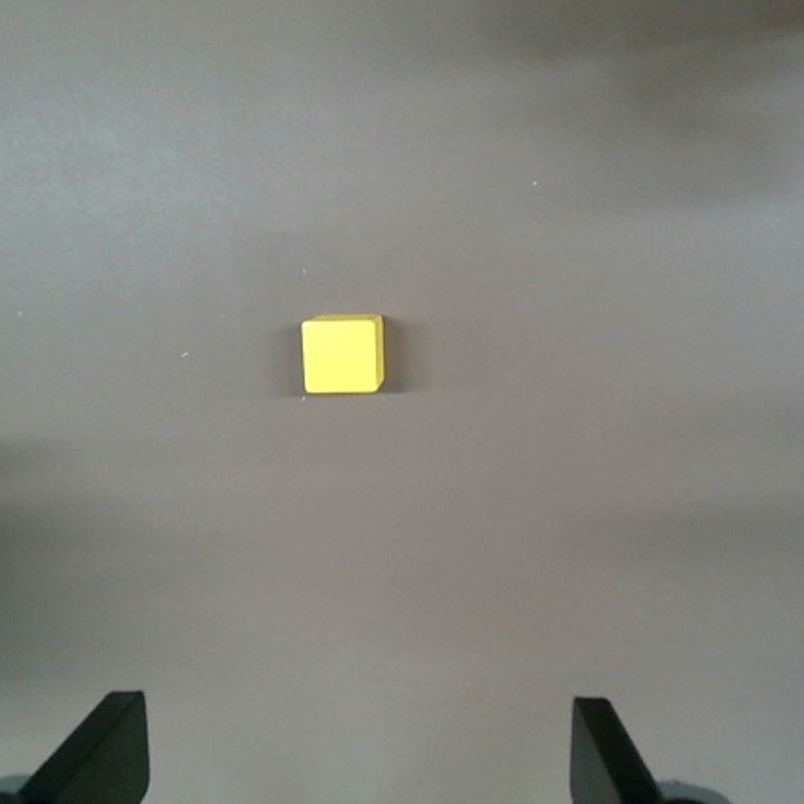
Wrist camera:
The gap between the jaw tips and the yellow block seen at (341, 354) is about thirty-five centimetres.
